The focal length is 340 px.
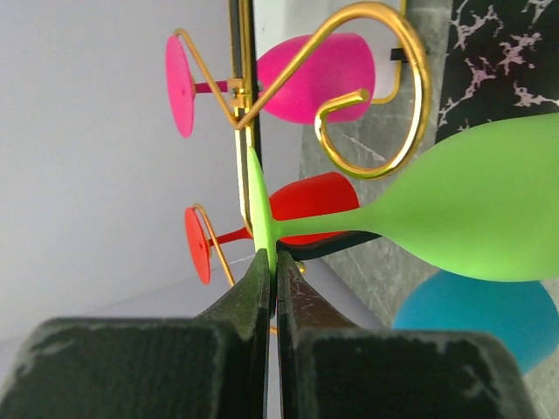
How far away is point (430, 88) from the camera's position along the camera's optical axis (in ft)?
0.309

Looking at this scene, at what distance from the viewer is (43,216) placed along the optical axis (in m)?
0.519

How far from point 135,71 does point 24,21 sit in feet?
0.426

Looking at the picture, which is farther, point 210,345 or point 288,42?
point 288,42

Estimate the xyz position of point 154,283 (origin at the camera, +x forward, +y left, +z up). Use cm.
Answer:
(68.8, 25.1, -14.4)

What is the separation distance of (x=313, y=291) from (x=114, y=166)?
0.523 metres

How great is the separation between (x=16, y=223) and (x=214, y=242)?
1.299 ft

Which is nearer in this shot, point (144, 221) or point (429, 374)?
point (429, 374)

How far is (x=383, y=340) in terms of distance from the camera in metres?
0.033

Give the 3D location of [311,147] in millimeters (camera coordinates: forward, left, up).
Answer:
(660, -63, 123)

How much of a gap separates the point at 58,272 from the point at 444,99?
63.4 centimetres

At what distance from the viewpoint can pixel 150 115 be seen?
524mm

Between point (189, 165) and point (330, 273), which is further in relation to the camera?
point (330, 273)

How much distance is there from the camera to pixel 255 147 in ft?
0.671

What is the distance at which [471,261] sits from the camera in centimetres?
14.6

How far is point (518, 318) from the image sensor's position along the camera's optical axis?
206 mm

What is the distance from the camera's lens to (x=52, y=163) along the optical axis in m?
0.490

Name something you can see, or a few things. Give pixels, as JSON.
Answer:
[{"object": "wine glass rack", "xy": [376, 87]}, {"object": "green wine glass", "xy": [472, 209]}]
